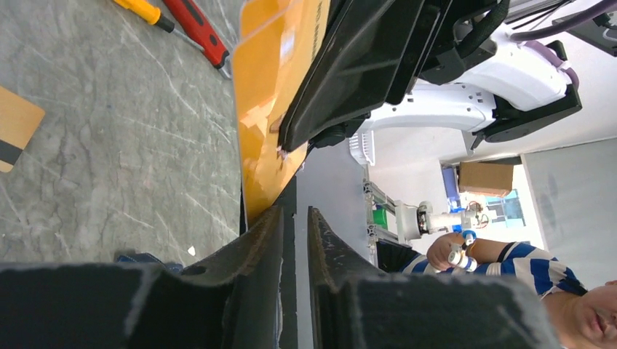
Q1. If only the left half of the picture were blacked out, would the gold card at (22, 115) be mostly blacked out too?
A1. yes

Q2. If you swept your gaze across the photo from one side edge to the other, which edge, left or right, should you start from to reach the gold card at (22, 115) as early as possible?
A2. left

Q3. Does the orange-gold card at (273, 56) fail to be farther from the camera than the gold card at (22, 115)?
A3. yes

